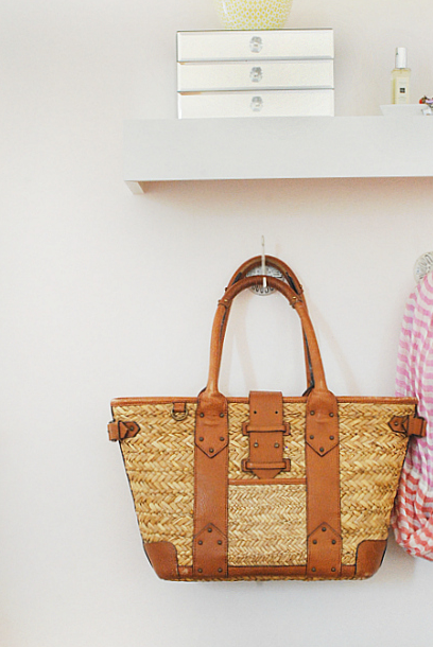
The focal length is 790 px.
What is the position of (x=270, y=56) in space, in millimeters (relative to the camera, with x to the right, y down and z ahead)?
(87, -433, 1264)

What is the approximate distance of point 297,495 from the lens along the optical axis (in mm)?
1294

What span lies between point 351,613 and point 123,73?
1.06 m

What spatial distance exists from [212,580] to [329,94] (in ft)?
2.70

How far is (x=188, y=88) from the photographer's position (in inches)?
50.2

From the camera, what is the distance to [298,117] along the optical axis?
1.25m

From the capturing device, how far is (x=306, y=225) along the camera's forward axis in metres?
1.43

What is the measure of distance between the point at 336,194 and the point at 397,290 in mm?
207

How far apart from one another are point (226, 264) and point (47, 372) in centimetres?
38

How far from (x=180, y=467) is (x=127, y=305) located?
318 millimetres

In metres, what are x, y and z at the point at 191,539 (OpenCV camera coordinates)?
(-0.04, 0.35, 1.31)

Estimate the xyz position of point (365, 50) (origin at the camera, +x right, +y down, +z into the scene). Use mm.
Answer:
(272, -500, 1415)

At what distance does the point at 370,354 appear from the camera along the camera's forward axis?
1.43 m

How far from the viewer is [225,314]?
136 cm

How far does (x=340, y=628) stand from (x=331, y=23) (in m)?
1.10

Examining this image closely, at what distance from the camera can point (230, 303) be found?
139 centimetres

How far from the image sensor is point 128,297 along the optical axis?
4.74ft

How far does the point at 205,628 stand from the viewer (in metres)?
1.45
